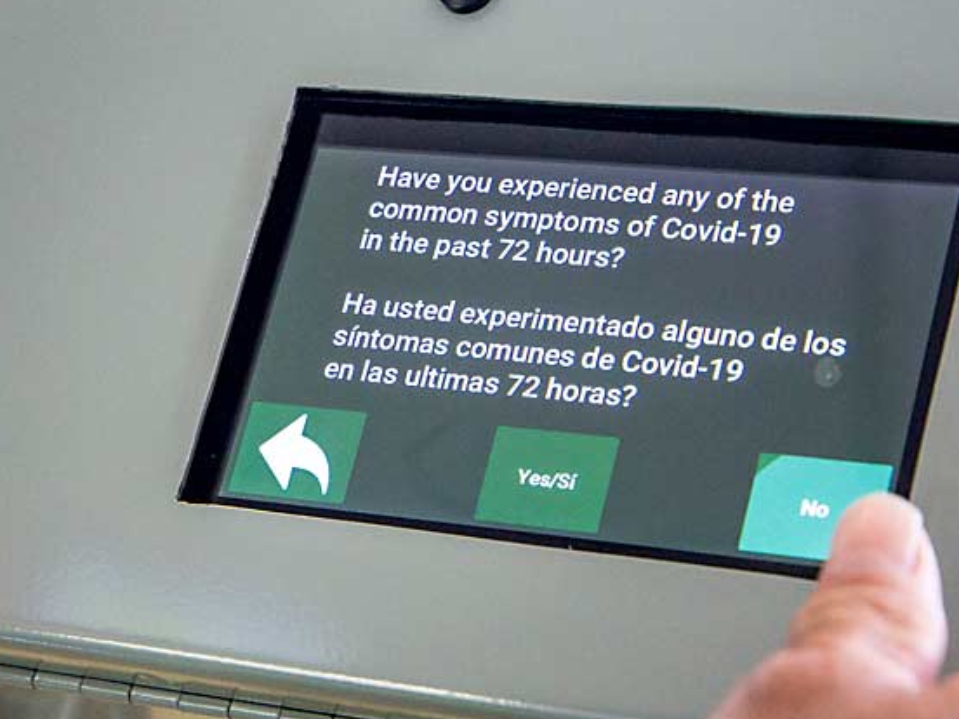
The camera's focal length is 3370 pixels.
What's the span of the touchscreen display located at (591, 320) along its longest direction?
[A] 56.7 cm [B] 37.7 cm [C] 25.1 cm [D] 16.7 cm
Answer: D
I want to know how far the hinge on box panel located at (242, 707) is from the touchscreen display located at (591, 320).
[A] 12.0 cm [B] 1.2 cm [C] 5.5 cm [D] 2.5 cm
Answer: A
